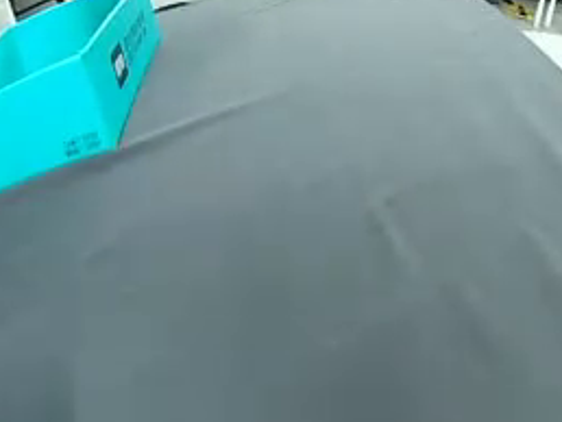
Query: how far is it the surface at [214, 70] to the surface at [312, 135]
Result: The surface at [312, 135] lies at a distance from the surface at [214, 70] of about 251 mm.
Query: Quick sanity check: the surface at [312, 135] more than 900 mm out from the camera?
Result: nope
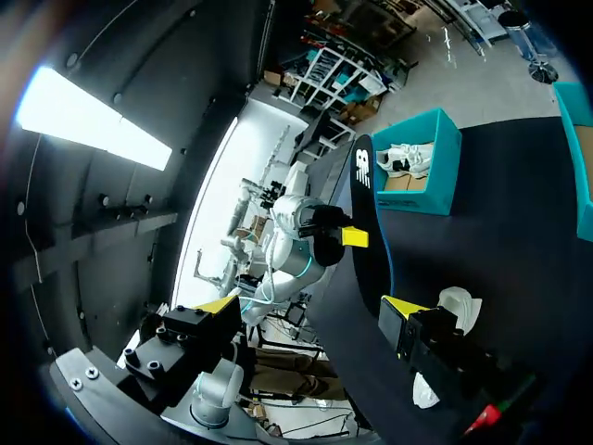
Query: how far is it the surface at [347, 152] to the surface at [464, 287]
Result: The surface at [464, 287] lies at a distance from the surface at [347, 152] of about 1233 mm.
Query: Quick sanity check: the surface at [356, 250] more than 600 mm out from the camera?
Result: nope
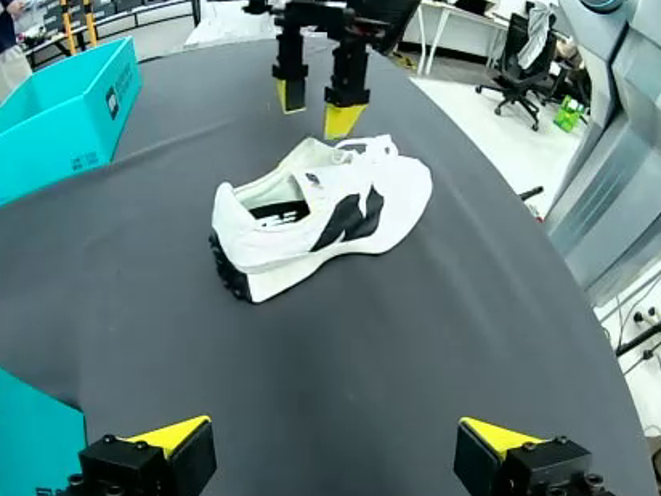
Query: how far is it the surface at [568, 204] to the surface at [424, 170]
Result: The surface at [424, 170] lies at a distance from the surface at [568, 204] of about 518 mm.
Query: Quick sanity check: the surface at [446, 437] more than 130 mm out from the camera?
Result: yep
